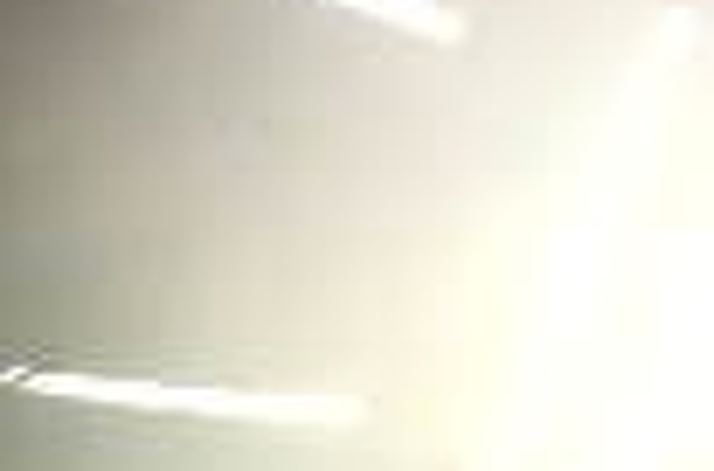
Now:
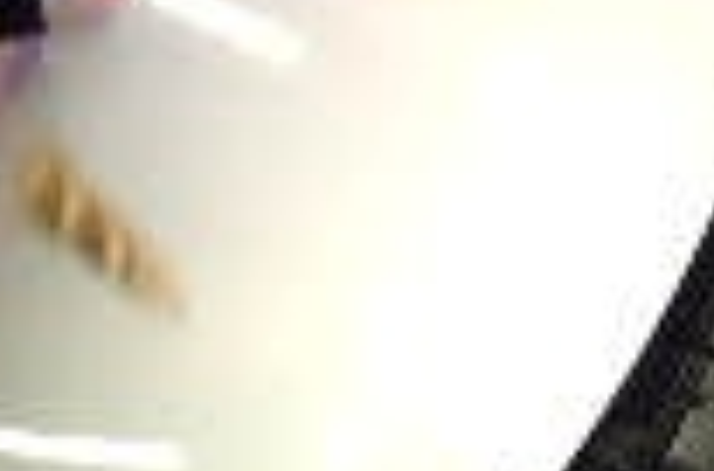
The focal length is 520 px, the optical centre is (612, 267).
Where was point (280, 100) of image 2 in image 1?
[703, 199]
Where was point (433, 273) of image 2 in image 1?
out of view
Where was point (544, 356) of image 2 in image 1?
out of view
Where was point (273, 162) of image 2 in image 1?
[693, 255]
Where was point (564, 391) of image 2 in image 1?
out of view
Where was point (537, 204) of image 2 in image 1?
out of view
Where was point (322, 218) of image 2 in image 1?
out of view
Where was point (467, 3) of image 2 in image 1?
out of view
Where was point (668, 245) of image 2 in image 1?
out of view
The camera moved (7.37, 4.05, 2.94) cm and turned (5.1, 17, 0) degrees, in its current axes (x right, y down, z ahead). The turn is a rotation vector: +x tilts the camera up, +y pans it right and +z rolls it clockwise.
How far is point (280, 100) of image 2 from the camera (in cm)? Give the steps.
Match in image 1: (703, 199)
Lens distortion: too large to triangulate
Estimated depth ≈ 12.7 cm
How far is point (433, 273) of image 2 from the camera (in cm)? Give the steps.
Match in image 1: out of view, so can't triangulate
Estimated depth ≈ 18.7 cm
